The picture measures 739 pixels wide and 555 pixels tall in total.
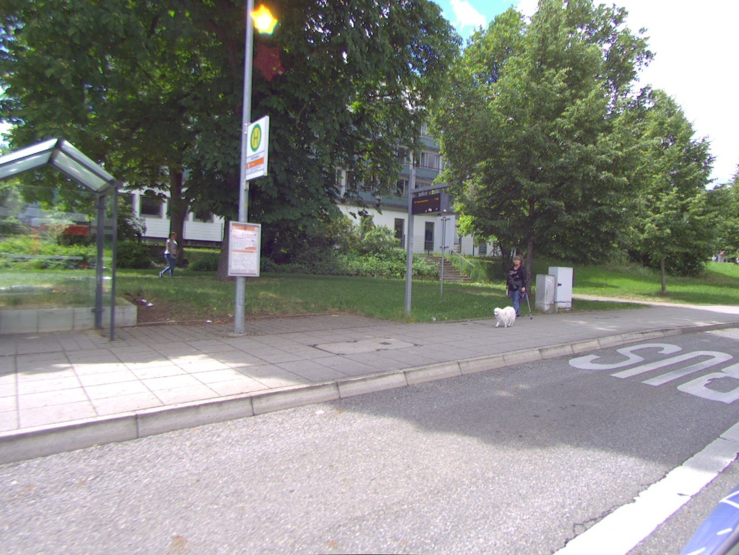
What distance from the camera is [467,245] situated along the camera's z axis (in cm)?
4963

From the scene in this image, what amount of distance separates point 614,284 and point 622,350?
60.1 feet

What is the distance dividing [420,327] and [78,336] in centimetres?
592

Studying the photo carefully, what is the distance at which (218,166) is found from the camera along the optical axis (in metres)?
11.0

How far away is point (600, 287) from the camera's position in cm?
2384

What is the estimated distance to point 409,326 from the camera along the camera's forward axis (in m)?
9.23

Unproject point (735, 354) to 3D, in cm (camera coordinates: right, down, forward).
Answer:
(660, 133, 831)

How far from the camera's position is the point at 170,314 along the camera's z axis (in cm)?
938

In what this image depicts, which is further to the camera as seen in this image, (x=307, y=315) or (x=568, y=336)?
(x=307, y=315)

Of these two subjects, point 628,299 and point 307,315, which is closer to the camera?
point 307,315

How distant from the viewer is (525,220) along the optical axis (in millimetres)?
16224

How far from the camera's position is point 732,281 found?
95.7ft

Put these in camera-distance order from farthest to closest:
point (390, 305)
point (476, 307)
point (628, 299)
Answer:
point (628, 299) > point (476, 307) > point (390, 305)

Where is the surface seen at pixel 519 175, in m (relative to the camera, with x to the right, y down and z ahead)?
(4.71, -3.10, 14.40)

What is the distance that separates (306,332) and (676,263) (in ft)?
106

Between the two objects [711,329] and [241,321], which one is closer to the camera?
[241,321]

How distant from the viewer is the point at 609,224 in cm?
1406

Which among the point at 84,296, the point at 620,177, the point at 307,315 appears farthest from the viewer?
the point at 620,177

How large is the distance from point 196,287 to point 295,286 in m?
2.76

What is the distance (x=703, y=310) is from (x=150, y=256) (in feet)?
81.4

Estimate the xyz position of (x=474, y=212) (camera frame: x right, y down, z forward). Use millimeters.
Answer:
(3631, -2183, 15927)

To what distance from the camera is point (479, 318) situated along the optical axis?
36.6 feet

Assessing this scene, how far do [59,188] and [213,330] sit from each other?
603 cm
